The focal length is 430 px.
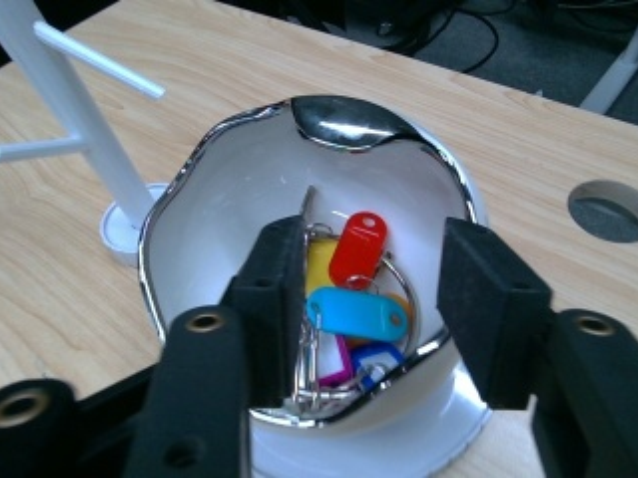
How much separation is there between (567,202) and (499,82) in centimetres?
122.7

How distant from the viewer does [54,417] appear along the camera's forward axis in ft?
0.182

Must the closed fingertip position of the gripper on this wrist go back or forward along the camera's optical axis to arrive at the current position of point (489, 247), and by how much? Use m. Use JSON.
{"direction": "back", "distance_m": 0.024}

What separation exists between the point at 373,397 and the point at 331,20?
162.1cm

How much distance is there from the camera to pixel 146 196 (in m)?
0.268

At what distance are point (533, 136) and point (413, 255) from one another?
0.157m

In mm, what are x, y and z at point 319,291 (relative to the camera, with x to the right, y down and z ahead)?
(1, 23, 191)

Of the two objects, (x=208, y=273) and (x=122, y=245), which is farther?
(x=122, y=245)

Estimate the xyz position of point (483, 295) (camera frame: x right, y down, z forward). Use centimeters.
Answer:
(3.1, 1.1, 8.0)

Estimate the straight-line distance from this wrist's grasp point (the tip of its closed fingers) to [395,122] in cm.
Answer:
6.2

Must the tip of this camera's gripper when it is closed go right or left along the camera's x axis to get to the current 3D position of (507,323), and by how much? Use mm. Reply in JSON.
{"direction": "right", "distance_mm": 19}

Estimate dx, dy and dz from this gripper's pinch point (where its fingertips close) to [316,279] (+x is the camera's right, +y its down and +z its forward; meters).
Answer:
(-0.015, 0.013, 0.098)

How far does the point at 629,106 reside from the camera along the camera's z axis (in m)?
1.190

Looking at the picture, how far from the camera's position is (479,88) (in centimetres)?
33.6

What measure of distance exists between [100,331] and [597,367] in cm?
25.8

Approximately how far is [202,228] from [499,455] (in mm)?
167

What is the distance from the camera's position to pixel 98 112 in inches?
8.74

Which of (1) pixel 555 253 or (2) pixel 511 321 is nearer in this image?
(2) pixel 511 321

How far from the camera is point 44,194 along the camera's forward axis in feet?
1.085

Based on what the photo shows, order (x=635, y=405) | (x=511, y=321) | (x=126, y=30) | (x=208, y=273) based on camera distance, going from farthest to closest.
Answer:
1. (x=126, y=30)
2. (x=208, y=273)
3. (x=511, y=321)
4. (x=635, y=405)

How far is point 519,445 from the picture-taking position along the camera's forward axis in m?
0.188

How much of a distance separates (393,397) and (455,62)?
1.488 metres

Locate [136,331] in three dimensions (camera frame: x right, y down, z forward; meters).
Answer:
(-0.103, 0.053, 0.250)

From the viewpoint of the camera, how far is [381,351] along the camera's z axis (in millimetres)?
192

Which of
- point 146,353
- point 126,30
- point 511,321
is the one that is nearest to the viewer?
point 511,321

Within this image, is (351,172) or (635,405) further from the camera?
(351,172)

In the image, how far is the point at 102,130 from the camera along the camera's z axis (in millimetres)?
225
